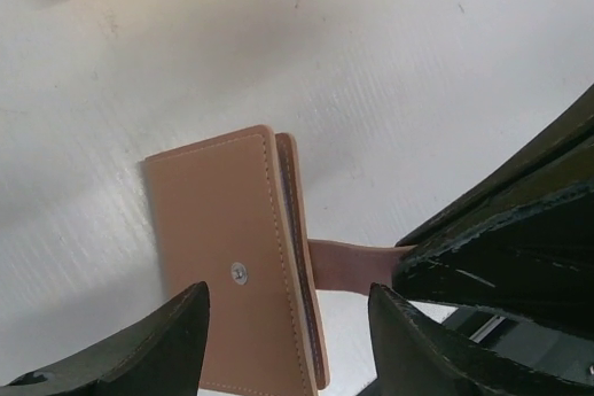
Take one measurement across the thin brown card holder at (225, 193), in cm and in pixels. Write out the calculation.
Actual size ≈ 10.2 cm
Edge pixels: (246, 128), (321, 388)
Size in the image = √((321 − 246)² + (388 − 128)²) = 271 px
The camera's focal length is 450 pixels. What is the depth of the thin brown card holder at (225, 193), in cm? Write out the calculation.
Distance from the camera = focal length × actual size / size in the image = 450 × 10.2 / 271 = 16.9 cm
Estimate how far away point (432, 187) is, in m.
0.278
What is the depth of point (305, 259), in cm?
16.5
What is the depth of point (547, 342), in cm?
32.4
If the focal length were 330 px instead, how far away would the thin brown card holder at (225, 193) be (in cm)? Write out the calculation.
Distance from the camera = focal length × actual size / size in the image = 330 × 10.2 / 271 = 12.4 cm
